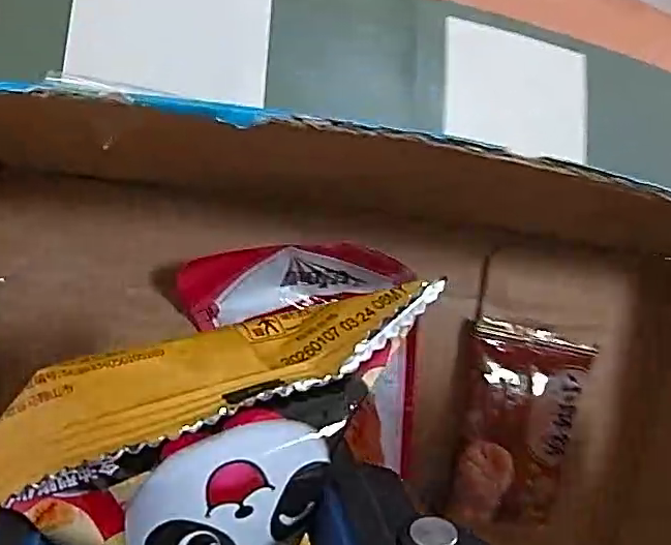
which one is more distant the spot at pixel 188,284 or the spot at pixel 640,320
Use a full sentence. Between the spot at pixel 640,320 and the spot at pixel 188,284, the one that lies farther from the camera is the spot at pixel 640,320.
What distance is the spot at pixel 180,265 from the camera at? A rough figure will do. Use a full sentence. The spot at pixel 180,265 lies at roughly 22 centimeters from the camera.
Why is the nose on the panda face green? It isn't green; it's red.
Which has the larger depth value, the spot at pixel 165,30 or the small reddish-brown packet at pixel 522,424? Use a full sentence. Given the spot at pixel 165,30 and the small reddish-brown packet at pixel 522,424, the farther one from the lens is the small reddish-brown packet.
distance from camera to the yellow snack bag at pixel 179,390? A rough figure will do. Use a full sentence. In this image, the depth of the yellow snack bag at pixel 179,390 is roughly 10 centimeters.
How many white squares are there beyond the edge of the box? Two
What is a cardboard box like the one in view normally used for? Holding or shipping goods
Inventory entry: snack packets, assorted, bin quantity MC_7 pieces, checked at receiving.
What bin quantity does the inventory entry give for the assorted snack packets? MC_7 pieces
